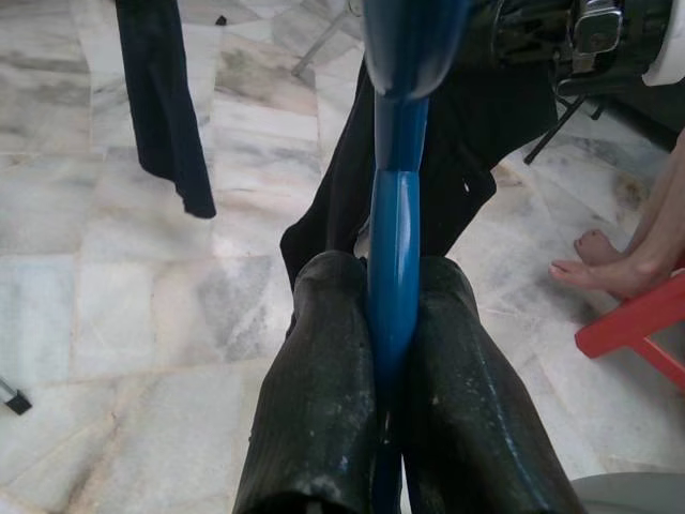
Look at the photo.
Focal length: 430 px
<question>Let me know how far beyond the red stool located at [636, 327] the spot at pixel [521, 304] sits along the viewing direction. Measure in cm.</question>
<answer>13.7 cm.</answer>
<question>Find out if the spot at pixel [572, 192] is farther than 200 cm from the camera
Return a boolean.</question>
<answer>False</answer>
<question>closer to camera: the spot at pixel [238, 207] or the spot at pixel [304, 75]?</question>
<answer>The spot at pixel [238, 207].</answer>
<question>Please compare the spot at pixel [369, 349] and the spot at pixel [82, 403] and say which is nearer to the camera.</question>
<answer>The spot at pixel [369, 349].</answer>
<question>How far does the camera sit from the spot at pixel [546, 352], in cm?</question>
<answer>93.7 cm.</answer>
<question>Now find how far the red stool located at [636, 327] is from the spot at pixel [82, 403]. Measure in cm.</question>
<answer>104.7 cm.</answer>
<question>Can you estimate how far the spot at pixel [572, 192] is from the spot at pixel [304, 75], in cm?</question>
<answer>88.0 cm.</answer>
